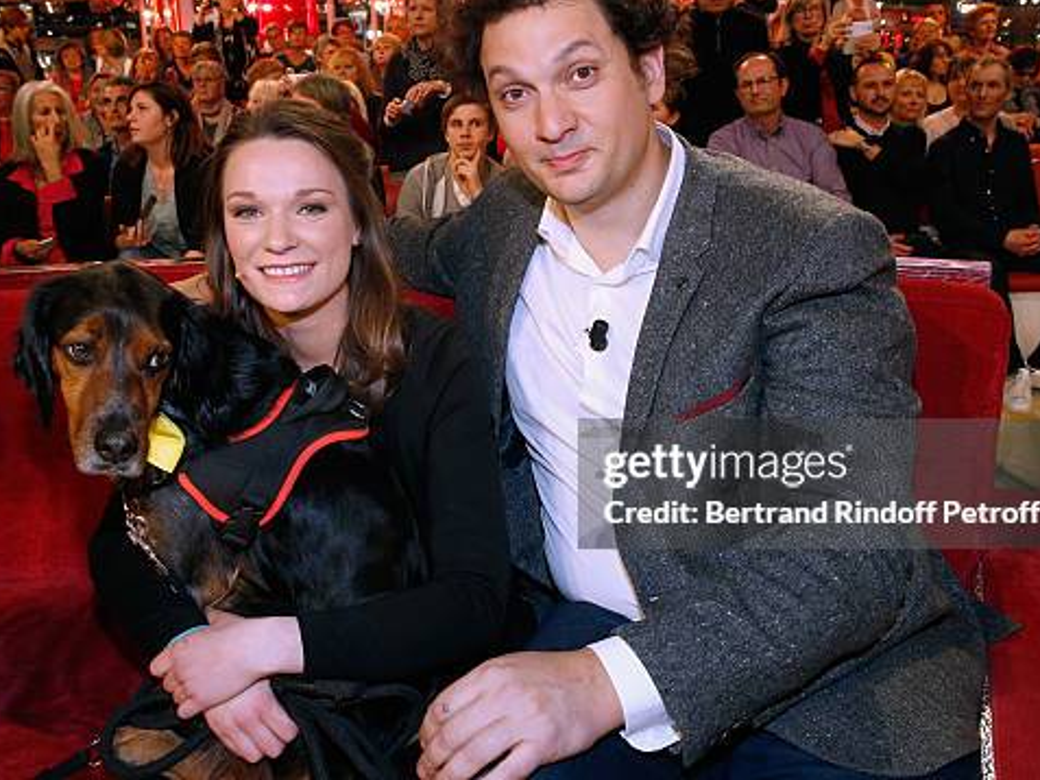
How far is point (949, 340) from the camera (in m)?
1.891
